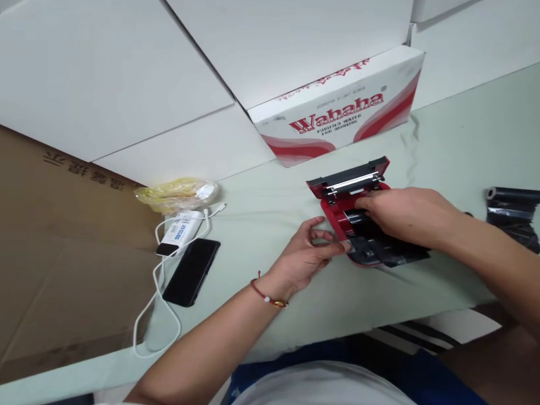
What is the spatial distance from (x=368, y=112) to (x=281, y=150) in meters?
0.213

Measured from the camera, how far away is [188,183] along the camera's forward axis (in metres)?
0.542

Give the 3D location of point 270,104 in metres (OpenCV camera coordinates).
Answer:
(0.002, -0.252, 0.392)

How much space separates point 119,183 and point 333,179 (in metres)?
0.508

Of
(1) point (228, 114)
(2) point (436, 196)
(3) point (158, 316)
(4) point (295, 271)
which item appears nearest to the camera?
(2) point (436, 196)

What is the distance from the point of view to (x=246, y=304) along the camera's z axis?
0.272m

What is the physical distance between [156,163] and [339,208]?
0.446m

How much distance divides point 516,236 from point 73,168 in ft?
2.573

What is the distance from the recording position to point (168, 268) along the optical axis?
0.515 meters

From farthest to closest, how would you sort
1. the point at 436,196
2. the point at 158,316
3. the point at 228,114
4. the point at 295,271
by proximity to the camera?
the point at 158,316
the point at 228,114
the point at 295,271
the point at 436,196

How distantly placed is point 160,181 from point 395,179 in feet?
1.852

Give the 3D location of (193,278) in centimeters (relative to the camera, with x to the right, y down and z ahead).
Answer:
(-16.0, 21.3, 47.3)

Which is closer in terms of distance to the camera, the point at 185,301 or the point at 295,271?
the point at 295,271

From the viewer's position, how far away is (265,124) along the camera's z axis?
0.387 m

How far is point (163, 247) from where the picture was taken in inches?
20.54

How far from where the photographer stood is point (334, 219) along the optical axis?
0.332m

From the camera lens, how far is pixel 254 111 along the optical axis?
405mm

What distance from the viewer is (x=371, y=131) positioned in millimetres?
470

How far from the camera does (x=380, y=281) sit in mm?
328

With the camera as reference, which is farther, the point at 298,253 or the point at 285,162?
the point at 285,162

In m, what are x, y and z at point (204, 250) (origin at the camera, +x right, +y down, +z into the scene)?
(-0.148, 0.145, 0.501)

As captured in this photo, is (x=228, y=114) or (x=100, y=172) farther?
(x=100, y=172)

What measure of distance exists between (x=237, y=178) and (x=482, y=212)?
539 millimetres
